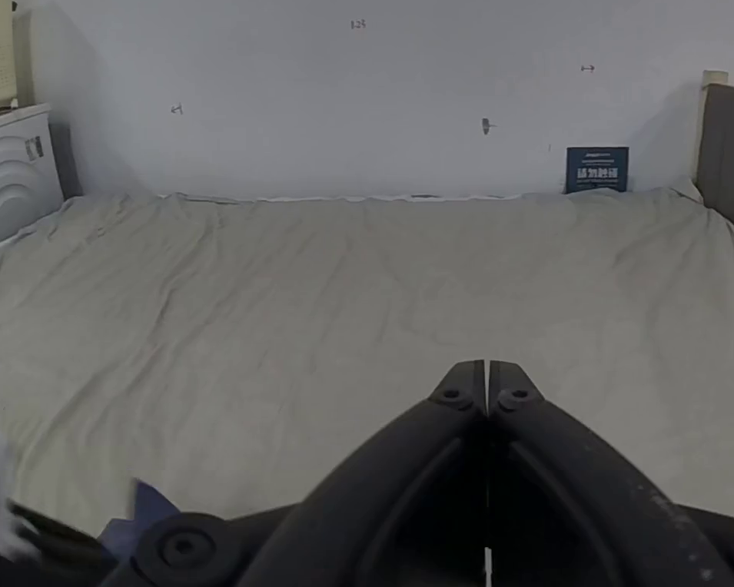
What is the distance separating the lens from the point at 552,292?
64.1 centimetres

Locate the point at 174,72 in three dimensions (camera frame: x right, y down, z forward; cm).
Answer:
(-65.6, -63.4, 121.1)

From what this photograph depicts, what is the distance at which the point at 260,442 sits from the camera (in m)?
0.491

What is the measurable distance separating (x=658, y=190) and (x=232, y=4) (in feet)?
4.329

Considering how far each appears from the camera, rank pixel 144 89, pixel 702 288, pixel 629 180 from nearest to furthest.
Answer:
pixel 702 288 < pixel 629 180 < pixel 144 89

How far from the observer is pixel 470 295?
680mm

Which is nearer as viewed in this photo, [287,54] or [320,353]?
[320,353]

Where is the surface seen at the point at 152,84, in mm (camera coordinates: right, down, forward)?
(-753, -615, 1254)

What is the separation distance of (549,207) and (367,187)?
1.715 feet

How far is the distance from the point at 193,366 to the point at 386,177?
31.05 inches

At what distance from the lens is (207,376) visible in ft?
1.925

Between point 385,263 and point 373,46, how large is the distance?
2.011 ft

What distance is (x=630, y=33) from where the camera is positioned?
0.811 m

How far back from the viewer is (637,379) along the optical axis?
1.487 feet

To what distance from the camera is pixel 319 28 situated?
3.369 feet

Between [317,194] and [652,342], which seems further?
[317,194]

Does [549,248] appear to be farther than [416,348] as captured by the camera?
Yes

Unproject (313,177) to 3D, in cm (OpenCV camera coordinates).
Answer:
(-16.2, -32.9, 125.3)

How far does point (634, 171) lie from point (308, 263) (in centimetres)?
88.8

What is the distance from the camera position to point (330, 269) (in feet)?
2.664

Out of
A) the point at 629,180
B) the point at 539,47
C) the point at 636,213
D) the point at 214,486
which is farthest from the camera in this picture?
the point at 629,180

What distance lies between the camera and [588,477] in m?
0.064

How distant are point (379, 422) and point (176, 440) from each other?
245mm
